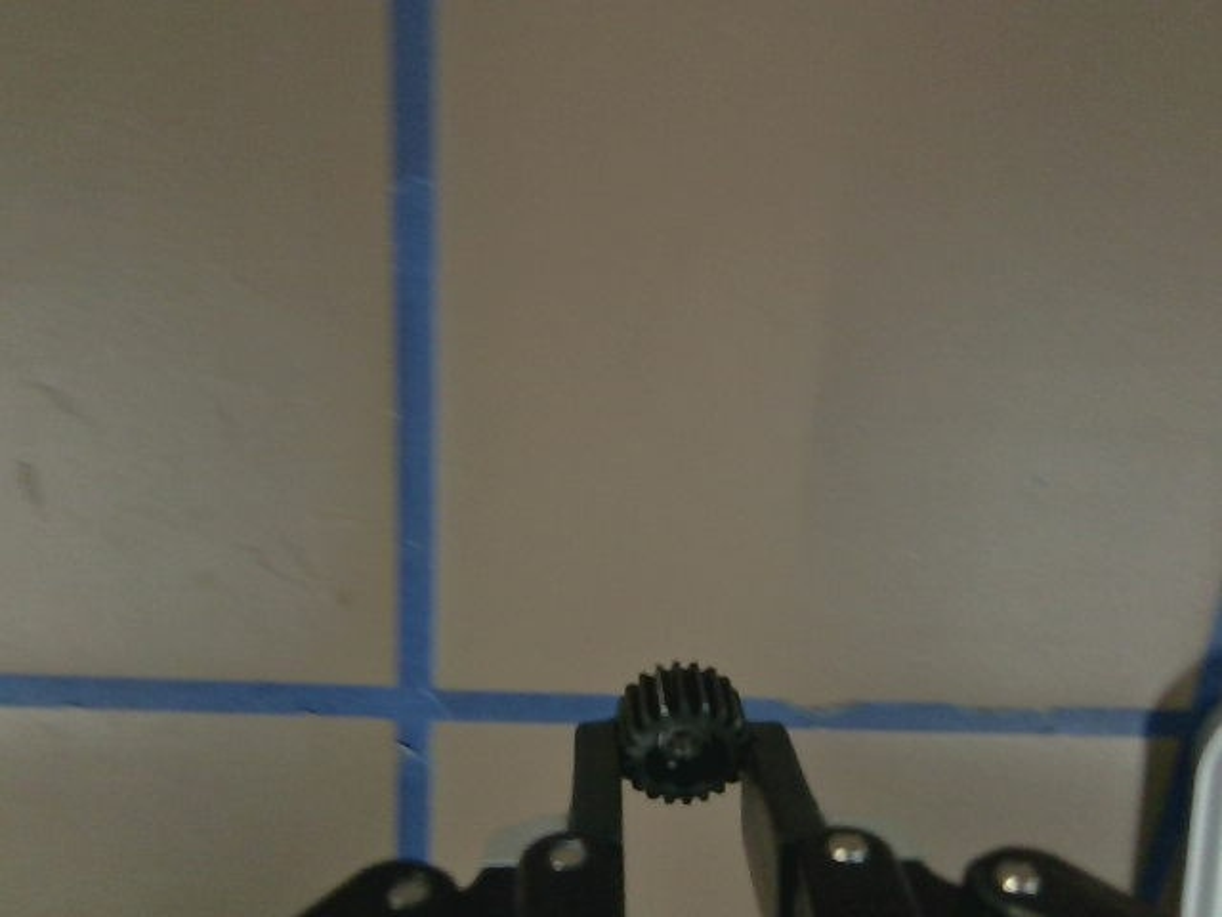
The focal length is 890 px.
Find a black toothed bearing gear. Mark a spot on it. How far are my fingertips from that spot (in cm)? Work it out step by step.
Where the fingertips would meet: at (680, 778), depth ≈ 16.0 cm
Black toothed bearing gear: at (680, 721), depth ≈ 13.7 cm
Forward = object depth - fingertip depth = 13.7 - 16.0 = -2.3 cm
Right of the fingertips ≈ -0.2 cm
Down from the fingertips ≈ -1.7 cm
Total distance = sqrt(forward^2 + right^2 + down^2) = sqrt((-2.3)^2 + (-0.2)^2 + (-1.7)^2) = 2.9 cm
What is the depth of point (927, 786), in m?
0.275
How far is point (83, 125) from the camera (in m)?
0.198
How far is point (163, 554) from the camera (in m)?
0.230
